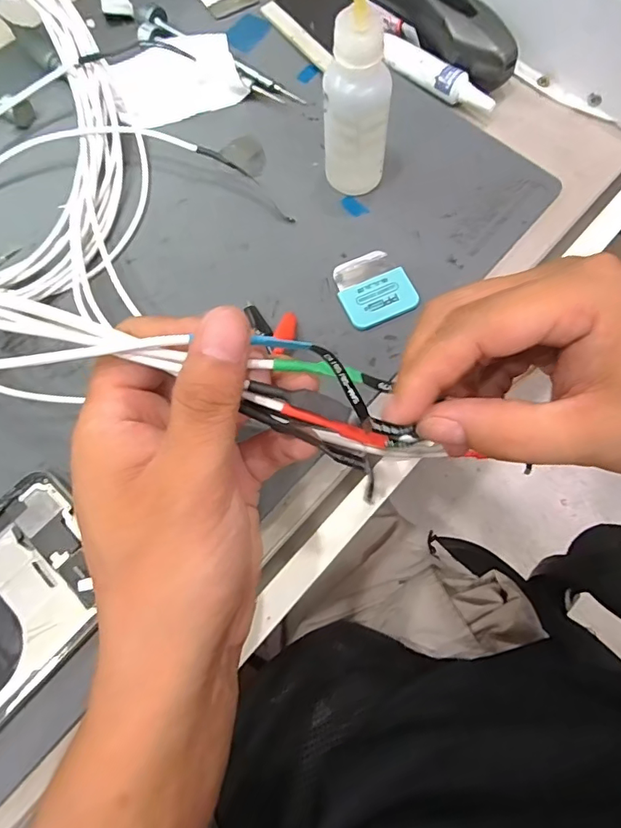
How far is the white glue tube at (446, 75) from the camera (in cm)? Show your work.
Endpoints: (384, 45), (493, 110)
True size ~ 8.2 cm
Size in the image = sqrt((493 - 384)**2 + (110 - 45)**2) = 127 px
Focal length ~ 490 px
Distance from the camera = focal length * true size / size in the image = 490 * 8.2 / 127 = 31.6 cm
